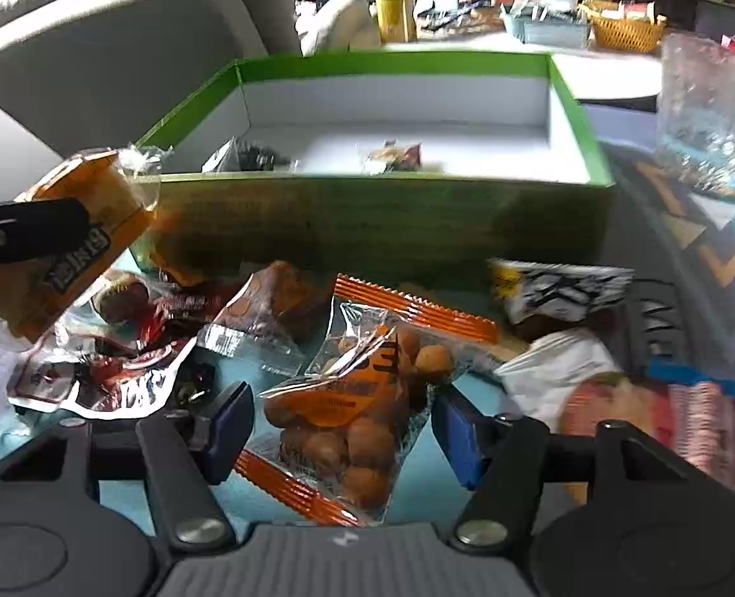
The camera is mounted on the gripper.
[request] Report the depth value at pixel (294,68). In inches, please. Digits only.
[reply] 14.7
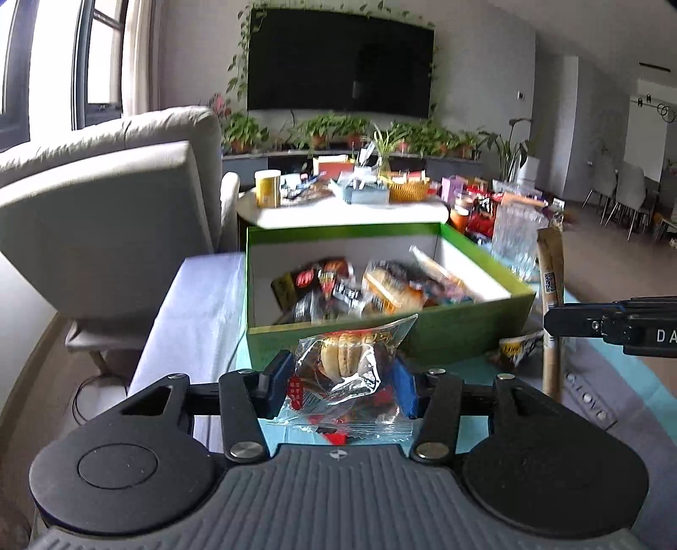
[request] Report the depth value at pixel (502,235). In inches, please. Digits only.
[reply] 16.6
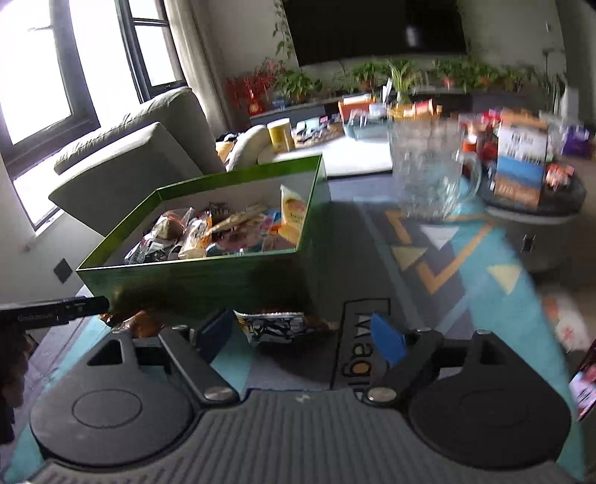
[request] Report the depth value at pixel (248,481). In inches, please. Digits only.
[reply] 1.2
